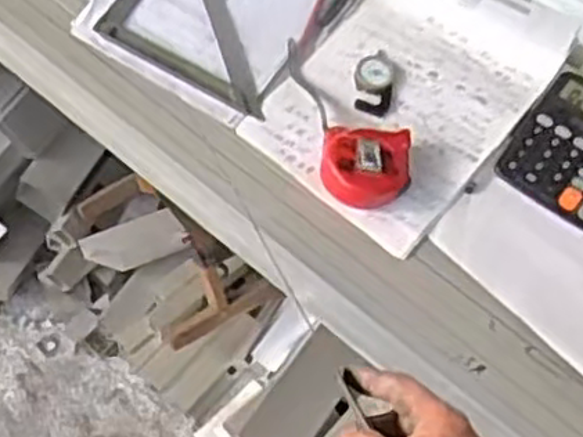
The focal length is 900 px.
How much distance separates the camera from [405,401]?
1.919 ft

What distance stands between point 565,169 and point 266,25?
35.6cm

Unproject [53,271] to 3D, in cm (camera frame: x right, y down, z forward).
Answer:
(-37.4, 8.4, 136.3)

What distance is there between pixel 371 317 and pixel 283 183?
0.162 m

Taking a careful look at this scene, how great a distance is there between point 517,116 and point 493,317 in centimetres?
24.4

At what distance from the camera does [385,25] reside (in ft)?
3.464

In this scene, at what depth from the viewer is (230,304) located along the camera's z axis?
130.4cm

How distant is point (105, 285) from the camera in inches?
56.50

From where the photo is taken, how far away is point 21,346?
140.3 centimetres

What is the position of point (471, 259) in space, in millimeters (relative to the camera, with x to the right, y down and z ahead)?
(175, 41, 938)

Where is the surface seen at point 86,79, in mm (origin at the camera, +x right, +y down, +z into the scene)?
(-231, -155, 980)

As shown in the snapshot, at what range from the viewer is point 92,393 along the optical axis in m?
1.400

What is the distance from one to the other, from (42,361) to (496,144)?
797 millimetres

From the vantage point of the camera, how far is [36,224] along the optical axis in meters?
1.418

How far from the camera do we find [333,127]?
0.942 metres

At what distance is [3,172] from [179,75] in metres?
0.531

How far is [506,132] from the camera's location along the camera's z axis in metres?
1.009
